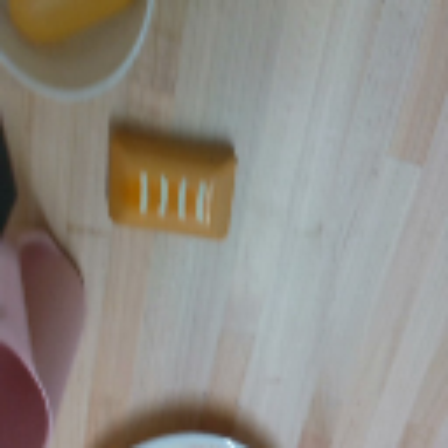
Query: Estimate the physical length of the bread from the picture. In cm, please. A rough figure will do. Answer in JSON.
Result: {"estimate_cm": 9}
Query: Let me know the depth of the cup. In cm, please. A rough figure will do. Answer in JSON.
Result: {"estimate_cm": 28}
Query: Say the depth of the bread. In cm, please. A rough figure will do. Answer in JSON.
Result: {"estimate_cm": 31}
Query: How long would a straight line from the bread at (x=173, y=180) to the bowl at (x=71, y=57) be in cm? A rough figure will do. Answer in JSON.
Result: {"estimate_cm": 9}
